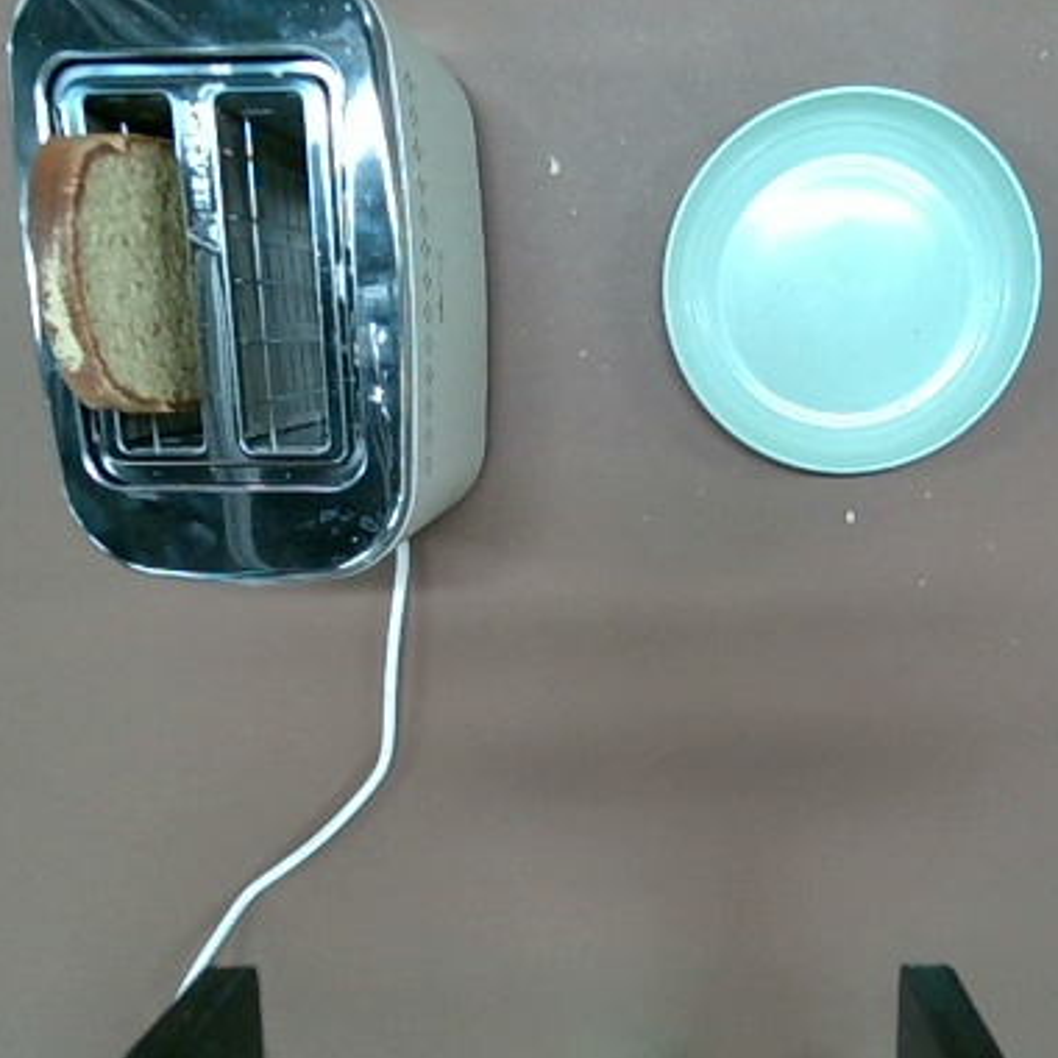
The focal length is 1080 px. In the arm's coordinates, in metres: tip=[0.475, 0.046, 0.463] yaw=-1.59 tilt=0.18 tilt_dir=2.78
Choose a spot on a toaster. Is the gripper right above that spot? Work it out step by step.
Toaster: at (318, 129)
Spot straight below the gripper: (682, 476)
Error right in the picture ≈ -0.131 m
Error up in the picture ≈ 0.167 m
Picture right, in the arm's axes = (cos(yaw), sin(yaw)) = (cos(-1.59), sin(-1.59)) = (-0.019, -1.000)
Picture up, in the arm's axes = (-sin(yaw), cos(yaw)) = (1.000, -0.019)
Move = error right · picture right + error up · picture up = -0.131 · (-0.019, -1.000) + 0.167 · (1.000, -0.019) = (0.169, 0.128) m
Goal = tip + move = (0.475, 0.046) + (0.169, 0.128) = (0.644, 0.174) m
Distance to move = √(0.169² + 0.128²) = 0.212 m
Lined up (within 0.02 m)? 0.212 ≥ 0.02, so no
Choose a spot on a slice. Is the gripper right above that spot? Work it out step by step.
Slice: at (107, 207)
Spot straight below the gripper: (682, 476)
Error right in the picture ≈ -0.206 m
Error up in the picture ≈ 0.139 m
Picture right, in the arm's axes = (cos(yaw), sin(yaw)) = (cos(-1.59), sin(-1.59)) = (-0.019, -1.000)
Picture up, in the arm's axes = (-sin(yaw), cos(yaw)) = (1.000, -0.019)
Move = error right · picture right + error up · picture up = -0.206 · (-0.019, -1.000) + 0.139 · (1.000, -0.019) = (0.143, 0.203) m
Goal = tip + move = (0.475, 0.046) + (0.143, 0.203) = (0.618, 0.249) m
Distance to move = √(0.143² + 0.203²) = 0.248 m
Lined up (within 0.02 m)? 0.248 ≥ 0.02, so no
